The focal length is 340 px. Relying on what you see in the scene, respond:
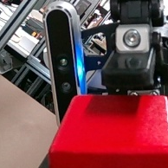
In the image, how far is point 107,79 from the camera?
0.147m

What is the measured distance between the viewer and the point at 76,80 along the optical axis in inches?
7.43

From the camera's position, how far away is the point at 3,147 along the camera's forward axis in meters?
0.932

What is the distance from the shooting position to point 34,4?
4.023 ft

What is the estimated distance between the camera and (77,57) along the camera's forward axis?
0.612 ft

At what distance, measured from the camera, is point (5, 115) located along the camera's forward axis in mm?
1104

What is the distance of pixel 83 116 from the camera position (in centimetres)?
15.0

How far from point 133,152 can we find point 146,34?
52mm

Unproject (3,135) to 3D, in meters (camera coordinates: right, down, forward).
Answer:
(-0.215, 0.136, 0.983)

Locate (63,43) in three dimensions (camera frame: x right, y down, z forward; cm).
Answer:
(-1.0, -2.2, 18.4)

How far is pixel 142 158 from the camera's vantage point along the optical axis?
0.128m

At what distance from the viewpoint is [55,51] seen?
0.187 metres

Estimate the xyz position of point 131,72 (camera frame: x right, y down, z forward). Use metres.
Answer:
(0.020, -0.005, 0.143)
